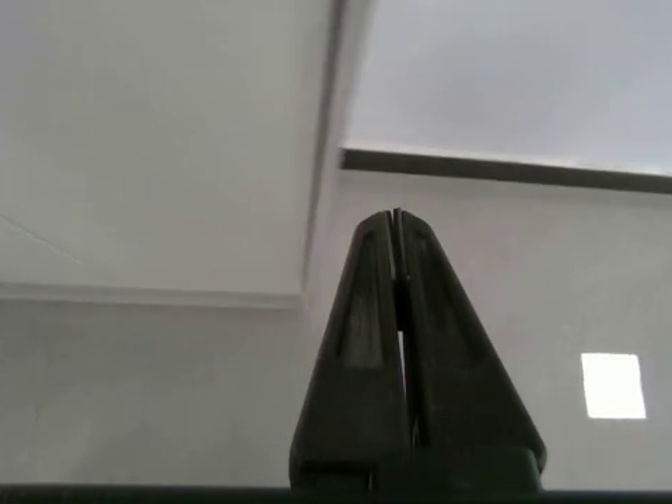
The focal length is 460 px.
[request] Depth to the point at <245, 448>, please. Answer in a sentence.
[reply] In this image, the depth of the point at <245, 448> is roughly 0.85 metres.
[request] how far apart the point at <574, 373> and the point at <256, 440>
Answer in a sentence.
[reply] As the crow flies, the point at <574, 373> to the point at <256, 440> is 0.64 metres.
[request] From where this photo was taken, how far away is the point at <534, 343>? Answer in a sentence.
[reply] From the viewpoint of this photo, the point at <534, 343> is 0.91 metres away.
[request] Checking: how far is the point at <626, 405> from my camera right now? Answer in a sentence.
[reply] The point at <626, 405> appears at a camera distance of 0.89 metres.
[request] What is the depth value of the point at <268, 405>? Answer in a sentence.
[reply] The point at <268, 405> appears at a camera distance of 0.87 metres.
[request] Where along the depth axis is the point at <175, 433>, counting from the camera? Answer in a sentence.
[reply] From the viewpoint of this photo, the point at <175, 433> is 0.85 metres away.
